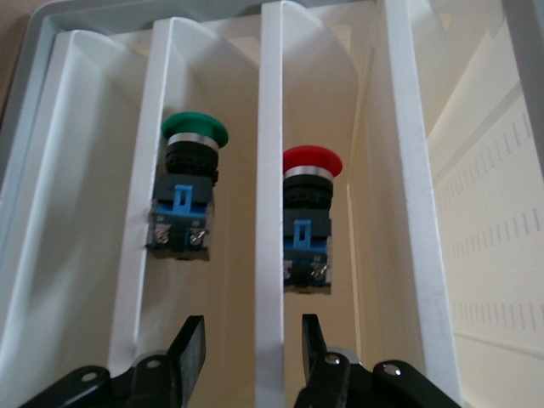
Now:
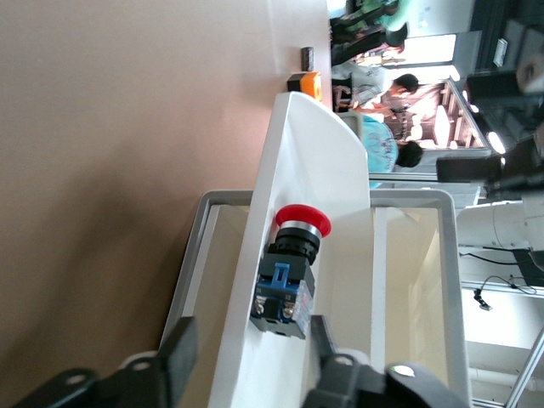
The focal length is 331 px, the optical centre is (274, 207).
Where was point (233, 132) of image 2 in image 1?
out of view
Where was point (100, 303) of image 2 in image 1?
out of view
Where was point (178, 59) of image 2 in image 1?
out of view
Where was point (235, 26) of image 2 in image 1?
out of view
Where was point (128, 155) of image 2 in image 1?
out of view
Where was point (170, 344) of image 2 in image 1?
on the gripper
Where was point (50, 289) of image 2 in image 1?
out of view
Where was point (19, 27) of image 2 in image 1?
out of view
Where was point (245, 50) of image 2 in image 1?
out of view
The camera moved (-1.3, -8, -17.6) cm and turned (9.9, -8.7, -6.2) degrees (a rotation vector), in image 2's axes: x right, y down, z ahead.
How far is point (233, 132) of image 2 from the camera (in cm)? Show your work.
Same point in image 1: out of view, so can't triangulate
Depth by eye ≈ 50.1 cm
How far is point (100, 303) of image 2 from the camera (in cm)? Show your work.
Same point in image 1: out of view, so can't triangulate
Depth by eye ≈ 27.2 cm
